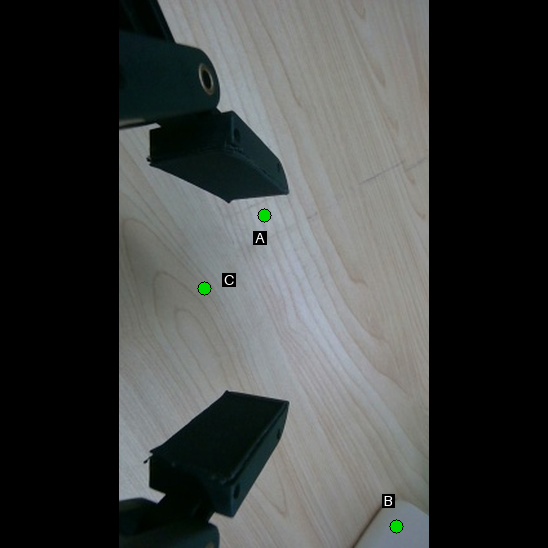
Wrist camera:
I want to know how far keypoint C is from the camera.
about 15.4 cm

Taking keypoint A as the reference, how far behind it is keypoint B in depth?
about 3.8 cm

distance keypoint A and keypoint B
about 24.9 cm

